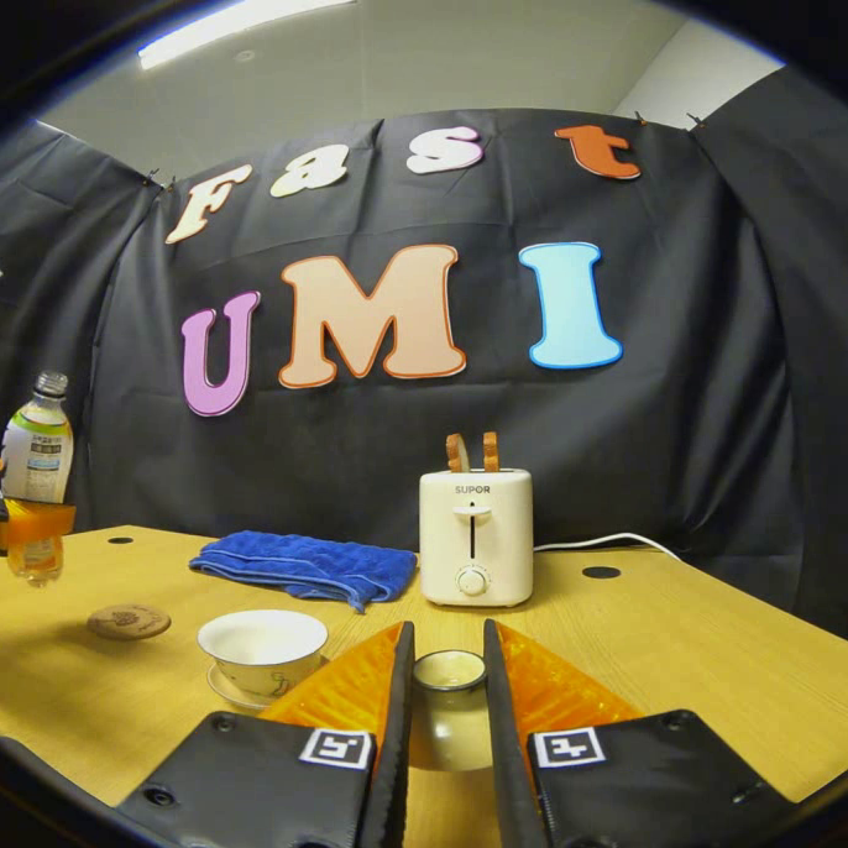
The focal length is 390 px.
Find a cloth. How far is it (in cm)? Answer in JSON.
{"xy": [323, 570], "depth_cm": 47.9}
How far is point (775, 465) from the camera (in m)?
0.553
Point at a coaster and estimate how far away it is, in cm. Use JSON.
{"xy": [147, 622], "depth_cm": 28.1}
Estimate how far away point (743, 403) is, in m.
0.573
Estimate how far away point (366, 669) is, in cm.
10.3
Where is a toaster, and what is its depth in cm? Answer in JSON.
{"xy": [477, 504], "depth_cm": 40.4}
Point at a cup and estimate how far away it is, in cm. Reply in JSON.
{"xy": [262, 644], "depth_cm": 22.9}
